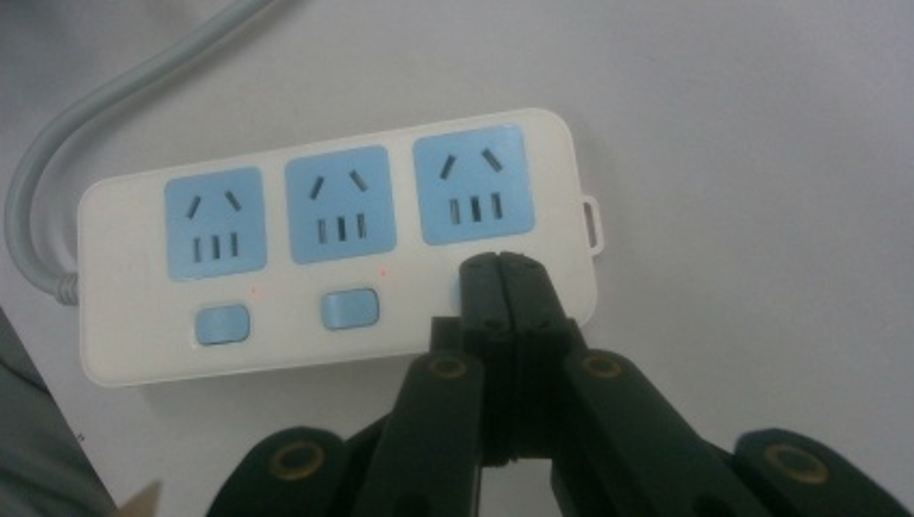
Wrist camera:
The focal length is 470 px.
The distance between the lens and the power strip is six inches.
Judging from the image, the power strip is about seven inches long.
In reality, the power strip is three inches wide.
